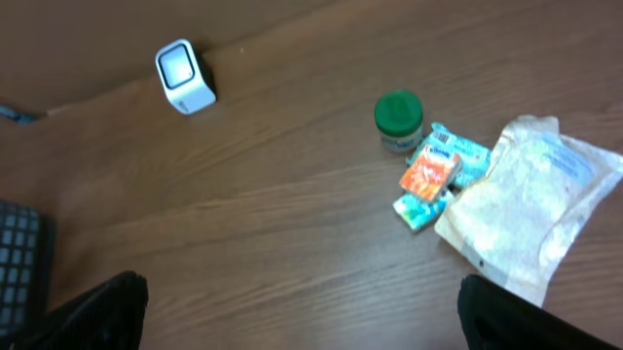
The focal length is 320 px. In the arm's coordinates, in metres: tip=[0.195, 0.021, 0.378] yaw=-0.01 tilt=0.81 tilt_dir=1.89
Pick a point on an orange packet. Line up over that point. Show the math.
Orange packet: at (431, 171)
Where the gripper would land: (398, 283)
Error right in the image ≈ 0.059 m
Error up in the image ≈ 0.143 m
Image right, in the arm's axes = (cos(yaw), sin(yaw)) = (cos(-0.01), sin(-0.01)) = (1.000, -0.010)
Image up, in the arm's axes = (-sin(yaw), cos(yaw)) = (0.010, 1.000)
Move = error right × image right + error up × image up = 0.059 × (1.000, -0.010) + 0.143 × (0.010, 1.000) = (0.060, 0.142) m
Goal = tip + move = (0.195, 0.021) + (0.060, 0.142) = (0.255, 0.163) m
Length of the move = √(0.060² + 0.142²) = 0.154 m
Lined up already (within 0.02 m)? 0.154 ≥ 0.02, so no
